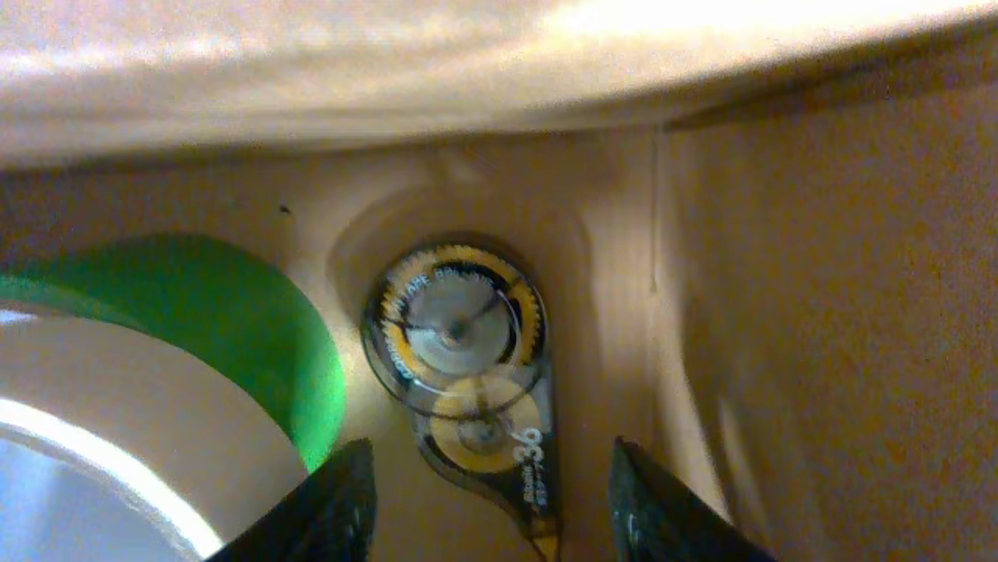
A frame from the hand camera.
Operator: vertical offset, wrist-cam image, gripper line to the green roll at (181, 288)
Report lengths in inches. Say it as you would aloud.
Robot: up by one inch
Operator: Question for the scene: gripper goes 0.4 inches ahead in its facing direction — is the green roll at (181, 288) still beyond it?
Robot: yes
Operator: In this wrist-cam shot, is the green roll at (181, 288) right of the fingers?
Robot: no
